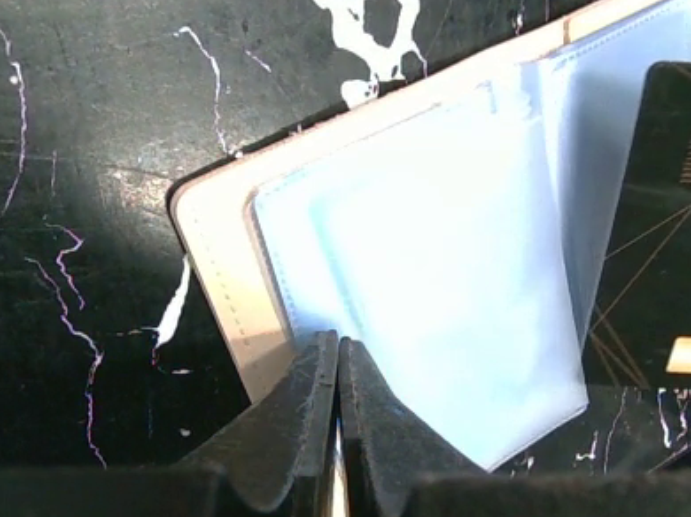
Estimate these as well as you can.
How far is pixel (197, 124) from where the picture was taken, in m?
~0.127 m
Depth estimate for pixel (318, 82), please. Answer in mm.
~138 mm
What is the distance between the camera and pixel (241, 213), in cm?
~13.5 cm
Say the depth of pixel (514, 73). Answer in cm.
~16.0 cm
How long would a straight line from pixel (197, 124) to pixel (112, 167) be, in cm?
~1.7 cm
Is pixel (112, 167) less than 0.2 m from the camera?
Yes
